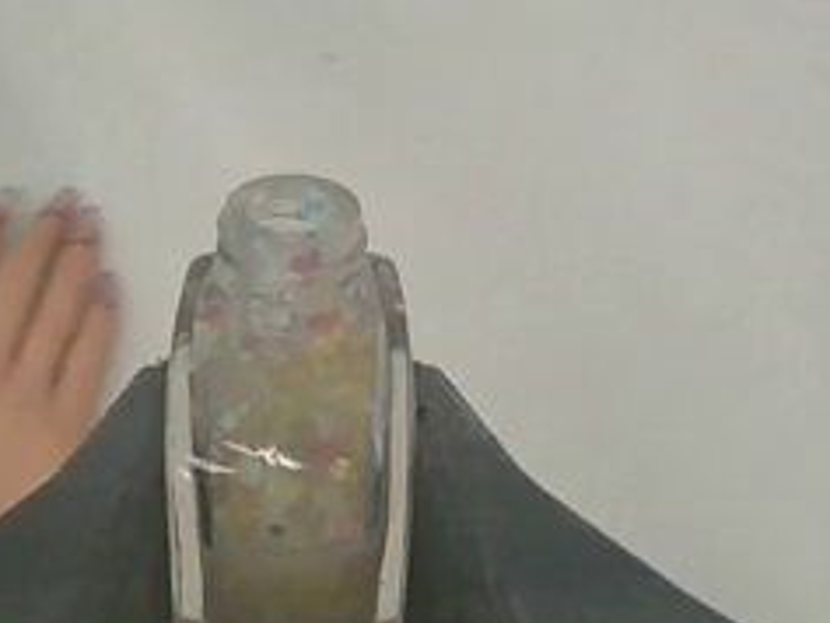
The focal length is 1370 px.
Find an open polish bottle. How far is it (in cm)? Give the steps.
Pixel: (295, 498)
Opposite edges: (166, 451), (411, 451)
Size in the image = 411 - 166 = 245 px
Physical size ≈ 2.1 cm
Depth = focal length · physical size / size in the image = 1370 · 2.1 / 245 = 11.7 cm
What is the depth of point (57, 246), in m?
0.522
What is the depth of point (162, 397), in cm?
13.2
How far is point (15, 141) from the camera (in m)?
0.568
